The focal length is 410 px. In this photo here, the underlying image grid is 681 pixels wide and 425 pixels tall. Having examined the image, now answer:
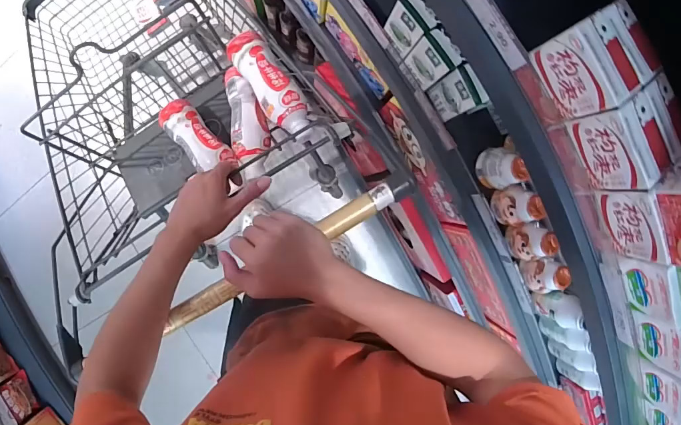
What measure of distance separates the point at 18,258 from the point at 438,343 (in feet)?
5.634

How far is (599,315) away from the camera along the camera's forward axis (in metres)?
0.378

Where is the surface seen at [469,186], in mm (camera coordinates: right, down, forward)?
(201, -41, 620)

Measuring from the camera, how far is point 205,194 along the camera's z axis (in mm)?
495

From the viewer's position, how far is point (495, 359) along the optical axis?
0.397 meters

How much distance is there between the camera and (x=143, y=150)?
690 millimetres

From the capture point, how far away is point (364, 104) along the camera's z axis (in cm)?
90.0

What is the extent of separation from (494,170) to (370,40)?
277mm

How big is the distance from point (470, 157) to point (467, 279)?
1.335ft

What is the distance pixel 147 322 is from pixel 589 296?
1.574 ft

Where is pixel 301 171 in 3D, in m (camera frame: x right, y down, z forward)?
(-0.131, -0.137, 1.391)

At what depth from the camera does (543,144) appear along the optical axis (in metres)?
0.357

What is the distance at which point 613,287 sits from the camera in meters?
0.353

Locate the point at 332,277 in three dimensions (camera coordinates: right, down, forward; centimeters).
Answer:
(-0.8, 6.6, 42.2)

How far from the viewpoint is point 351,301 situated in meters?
0.426

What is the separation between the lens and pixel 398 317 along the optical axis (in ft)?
1.395
